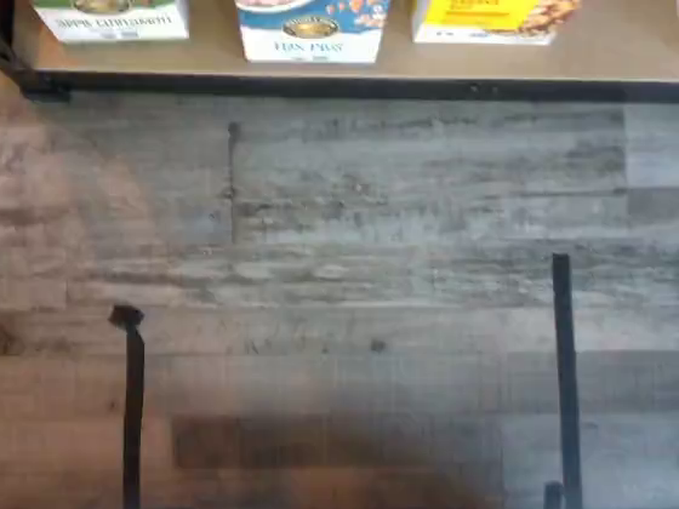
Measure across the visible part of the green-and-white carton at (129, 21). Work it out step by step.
Physical size ≈ 12.6 cm
Edge pixels: (44, 21), (187, 21)
Size in pixels = 187 - 44 = 143 px
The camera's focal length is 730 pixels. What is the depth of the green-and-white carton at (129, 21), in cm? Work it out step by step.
Depth = focal length * physical size / size in pixels = 730 * 12.6 / 143 = 64.3 cm
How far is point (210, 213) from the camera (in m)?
0.788
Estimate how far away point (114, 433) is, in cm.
78.5
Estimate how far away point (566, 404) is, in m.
0.778
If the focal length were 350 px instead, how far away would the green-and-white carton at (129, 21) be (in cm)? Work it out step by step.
Depth = focal length * physical size / size in pixels = 350 * 12.6 / 143 = 30.8 cm
